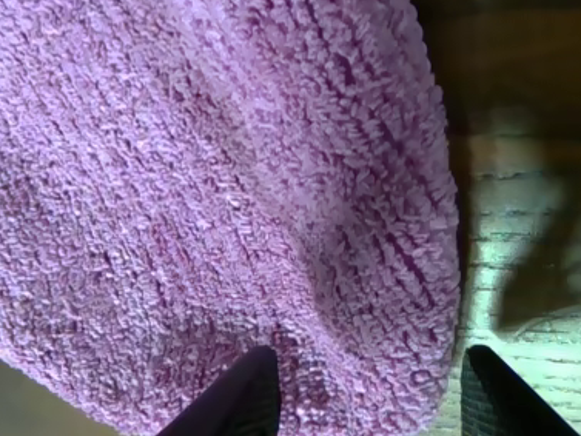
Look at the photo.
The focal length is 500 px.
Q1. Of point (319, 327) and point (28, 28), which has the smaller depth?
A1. point (319, 327)

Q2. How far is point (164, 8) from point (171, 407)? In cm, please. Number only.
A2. 9

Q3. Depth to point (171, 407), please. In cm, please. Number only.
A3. 13

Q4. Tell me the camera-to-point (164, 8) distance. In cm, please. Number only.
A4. 10

